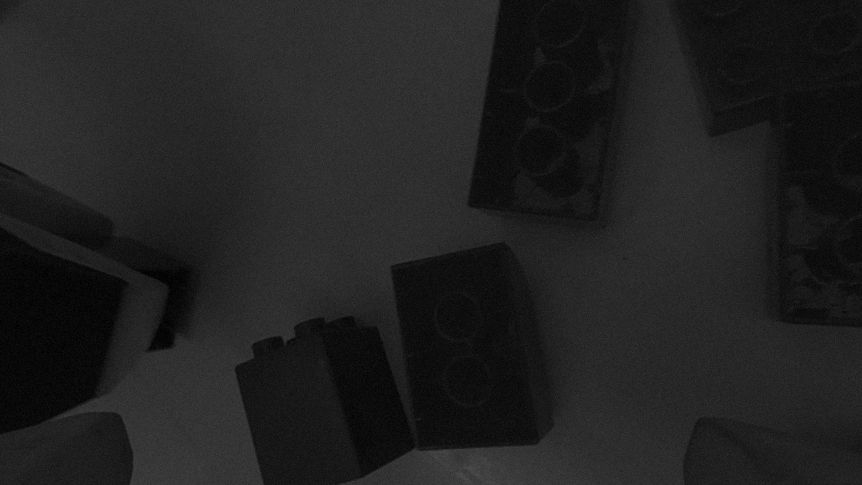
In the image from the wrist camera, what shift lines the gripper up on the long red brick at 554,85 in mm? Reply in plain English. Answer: That's 36 millimeters right and 44 millimeters up.
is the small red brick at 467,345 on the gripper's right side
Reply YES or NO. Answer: YES.
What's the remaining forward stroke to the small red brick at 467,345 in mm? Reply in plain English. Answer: I'd say 46 millimeters.
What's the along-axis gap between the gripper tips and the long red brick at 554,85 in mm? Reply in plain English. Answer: I'd say 73 millimeters.
